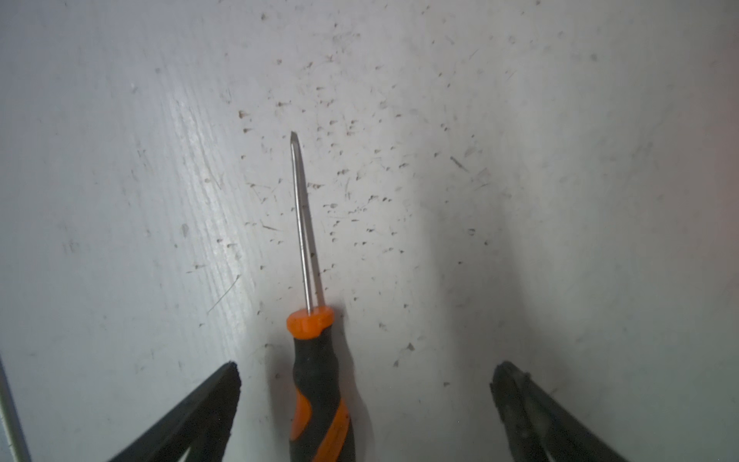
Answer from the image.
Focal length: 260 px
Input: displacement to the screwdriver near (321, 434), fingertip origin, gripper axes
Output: left by 1.7 cm, down by 2.4 cm, back by 0.6 cm
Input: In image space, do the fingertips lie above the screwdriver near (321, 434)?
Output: yes
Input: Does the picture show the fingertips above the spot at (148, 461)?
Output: yes
